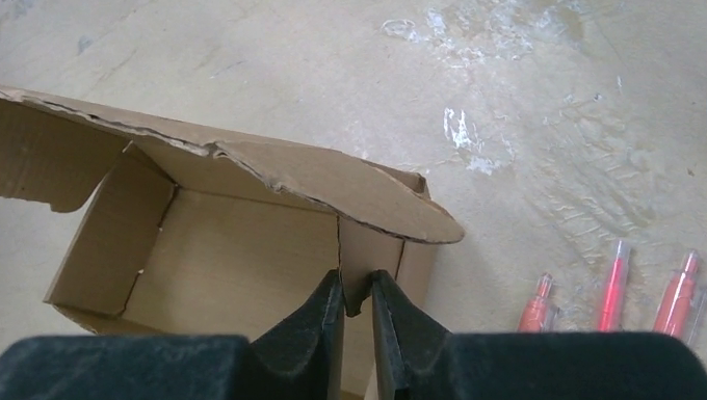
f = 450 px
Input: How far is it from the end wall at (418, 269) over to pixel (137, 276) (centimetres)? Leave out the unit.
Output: 18.4
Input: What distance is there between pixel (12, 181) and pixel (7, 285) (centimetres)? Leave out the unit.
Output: 17.1
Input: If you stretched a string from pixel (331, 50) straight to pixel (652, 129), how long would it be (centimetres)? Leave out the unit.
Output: 18.7
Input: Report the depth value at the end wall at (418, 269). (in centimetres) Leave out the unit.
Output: 21.0
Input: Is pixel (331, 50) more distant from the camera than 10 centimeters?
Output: yep
